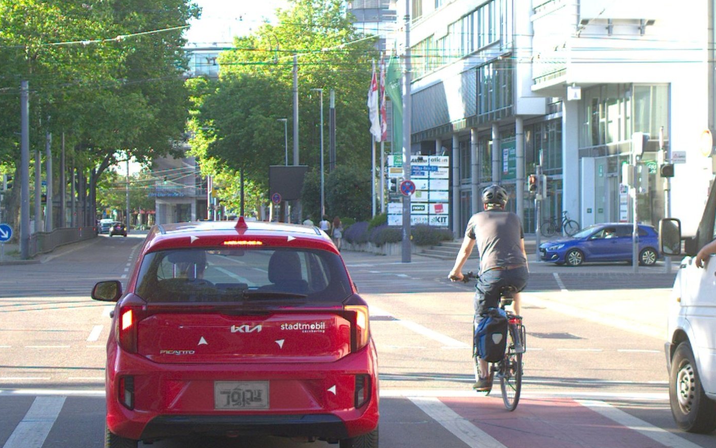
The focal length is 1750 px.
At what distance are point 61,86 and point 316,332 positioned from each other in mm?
59106

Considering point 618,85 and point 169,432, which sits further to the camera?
point 618,85

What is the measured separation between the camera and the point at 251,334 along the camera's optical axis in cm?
988

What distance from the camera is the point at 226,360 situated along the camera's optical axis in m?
9.90

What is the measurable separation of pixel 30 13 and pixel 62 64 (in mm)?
4967

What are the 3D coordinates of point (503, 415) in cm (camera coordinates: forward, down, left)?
(1418, 154, -118)

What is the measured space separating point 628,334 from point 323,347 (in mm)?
14285

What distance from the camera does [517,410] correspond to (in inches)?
554

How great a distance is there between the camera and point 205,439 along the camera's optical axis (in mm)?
9861

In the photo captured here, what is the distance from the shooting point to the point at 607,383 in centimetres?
1653

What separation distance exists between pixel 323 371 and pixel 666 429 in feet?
13.3

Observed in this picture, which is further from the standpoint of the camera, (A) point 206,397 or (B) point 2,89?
(B) point 2,89

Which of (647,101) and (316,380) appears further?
(647,101)

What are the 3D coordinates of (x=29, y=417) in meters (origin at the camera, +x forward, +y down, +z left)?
(12.90, 1.42, 2.43)

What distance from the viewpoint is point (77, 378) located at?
16.1 metres

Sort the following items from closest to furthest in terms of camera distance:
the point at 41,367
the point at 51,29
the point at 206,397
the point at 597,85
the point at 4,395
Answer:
1. the point at 206,397
2. the point at 4,395
3. the point at 41,367
4. the point at 51,29
5. the point at 597,85

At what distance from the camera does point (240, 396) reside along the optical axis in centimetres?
986

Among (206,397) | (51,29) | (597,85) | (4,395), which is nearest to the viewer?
(206,397)

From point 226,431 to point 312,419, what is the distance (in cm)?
58

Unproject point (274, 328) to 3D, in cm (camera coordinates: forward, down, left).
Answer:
(990, 59, 47)

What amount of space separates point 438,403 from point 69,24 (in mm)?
58564

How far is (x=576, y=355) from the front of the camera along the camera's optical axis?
19840 mm

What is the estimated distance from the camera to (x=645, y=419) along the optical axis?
13.7m
